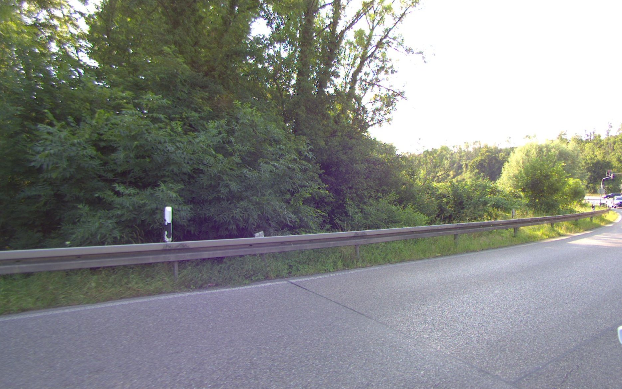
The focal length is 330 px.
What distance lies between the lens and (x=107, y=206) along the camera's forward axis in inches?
270

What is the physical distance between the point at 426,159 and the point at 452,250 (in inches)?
696

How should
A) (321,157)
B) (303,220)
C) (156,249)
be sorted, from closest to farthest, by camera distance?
1. (156,249)
2. (303,220)
3. (321,157)

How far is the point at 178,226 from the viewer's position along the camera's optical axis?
6582mm

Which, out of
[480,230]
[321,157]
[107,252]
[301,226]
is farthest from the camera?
[321,157]

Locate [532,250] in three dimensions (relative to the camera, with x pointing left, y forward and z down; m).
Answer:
(-6.22, 9.07, 1.50)

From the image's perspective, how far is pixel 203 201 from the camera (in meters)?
6.91

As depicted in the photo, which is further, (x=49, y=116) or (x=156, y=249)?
(x=49, y=116)

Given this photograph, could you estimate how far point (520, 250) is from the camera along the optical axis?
9212 millimetres

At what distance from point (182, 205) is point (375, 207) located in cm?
1078

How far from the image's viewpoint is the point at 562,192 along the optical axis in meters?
23.5

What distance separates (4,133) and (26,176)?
944 mm

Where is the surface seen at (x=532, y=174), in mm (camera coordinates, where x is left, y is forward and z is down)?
(-14241, 20877, -1212)

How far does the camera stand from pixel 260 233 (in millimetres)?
6439

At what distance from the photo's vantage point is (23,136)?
6.93m

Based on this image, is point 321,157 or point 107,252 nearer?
point 107,252

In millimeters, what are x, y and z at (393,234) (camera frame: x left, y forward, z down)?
(-2085, 8234, 978)

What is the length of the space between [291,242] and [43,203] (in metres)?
4.68

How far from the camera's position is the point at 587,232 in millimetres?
13567

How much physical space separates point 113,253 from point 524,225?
45.6 feet

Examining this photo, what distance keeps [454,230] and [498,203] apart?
12658 mm

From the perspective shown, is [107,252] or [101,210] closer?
[107,252]

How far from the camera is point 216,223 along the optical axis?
22.5 ft
